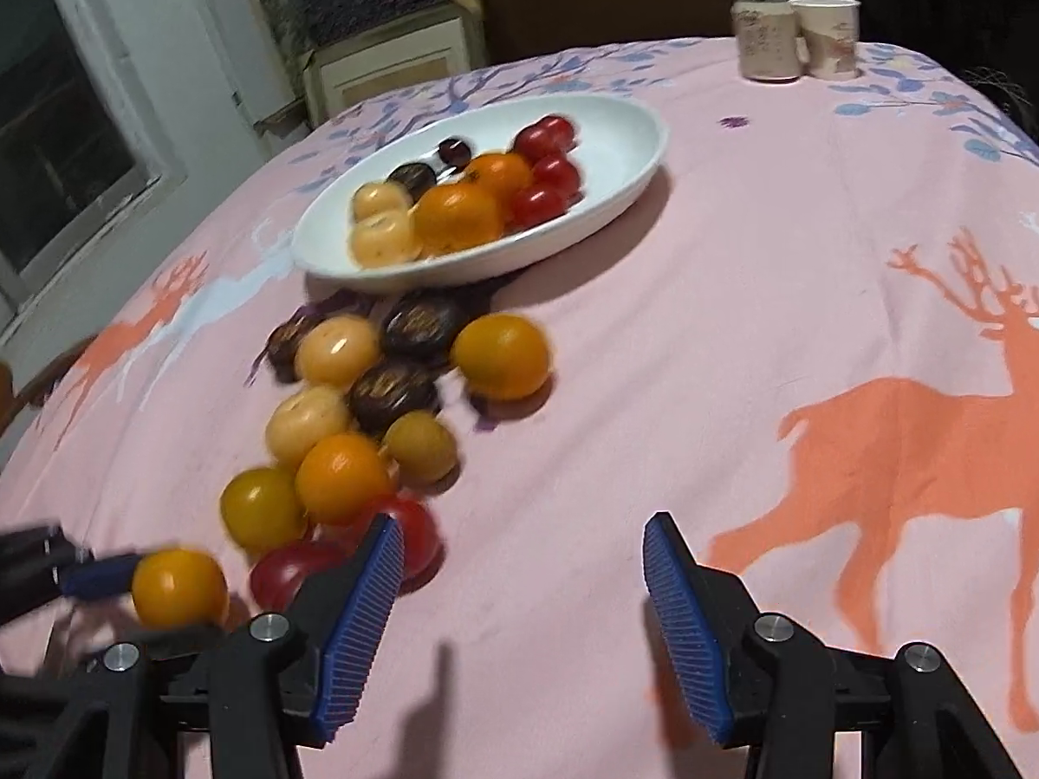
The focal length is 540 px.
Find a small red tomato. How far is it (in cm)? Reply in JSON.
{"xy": [538, 204], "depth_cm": 26.9}
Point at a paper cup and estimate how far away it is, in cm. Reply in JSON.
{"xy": [827, 20], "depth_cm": 35.8}
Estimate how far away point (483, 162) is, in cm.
28.4
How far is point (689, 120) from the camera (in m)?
0.386
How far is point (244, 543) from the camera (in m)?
0.178
